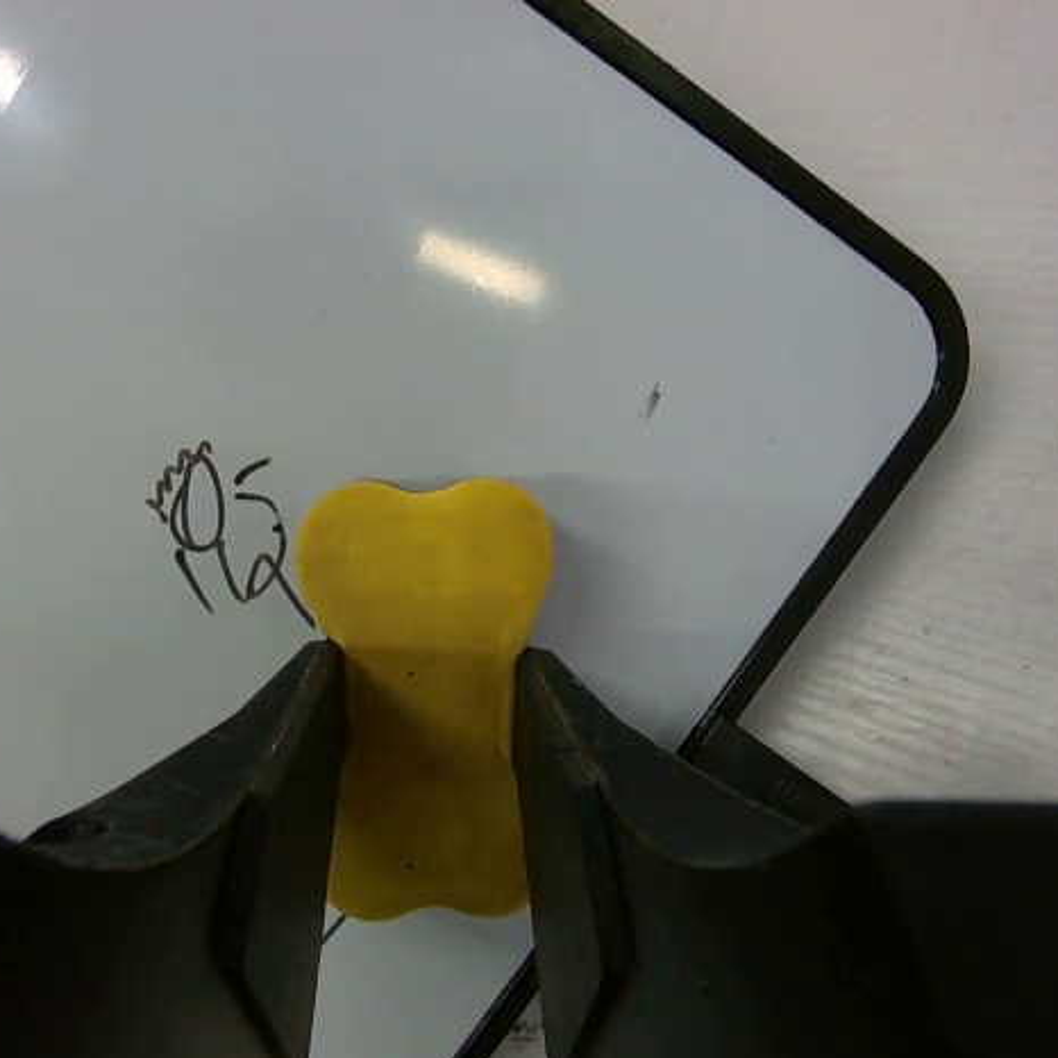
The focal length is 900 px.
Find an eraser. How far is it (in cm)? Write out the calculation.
Position in the image: (423, 564)
Edge pixels: (423, 492), (431, 907)
Apparent size = √((431 - 423)² + (907 - 492)²) = 415 px
Physical size ≈ 6.5 cm
Distance = focal length × physical size / apparent size = 900 × 6.5 / 415 = 14.1 cm
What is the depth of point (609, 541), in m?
0.161
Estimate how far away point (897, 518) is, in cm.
17.3
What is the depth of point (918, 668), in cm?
16.5
